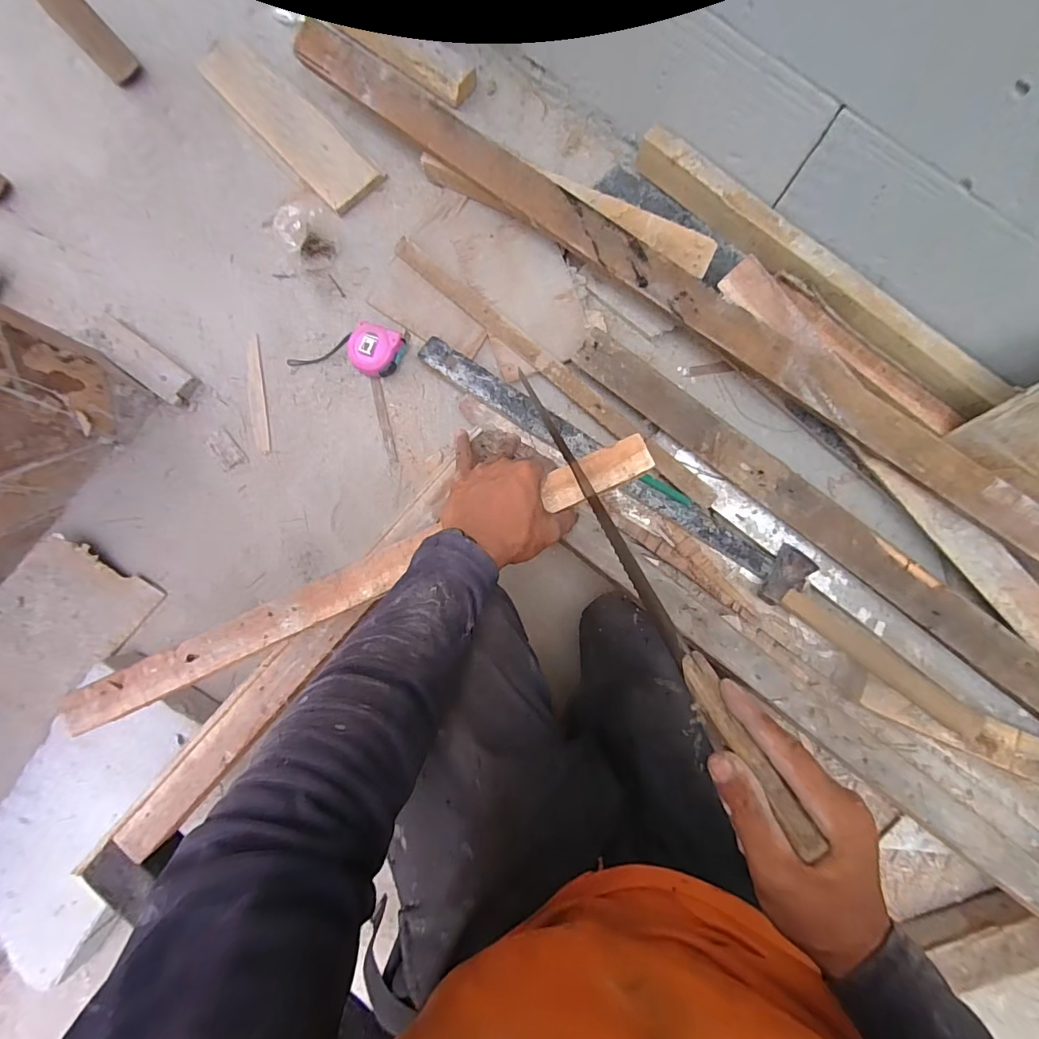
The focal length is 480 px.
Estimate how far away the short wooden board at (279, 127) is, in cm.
80.1
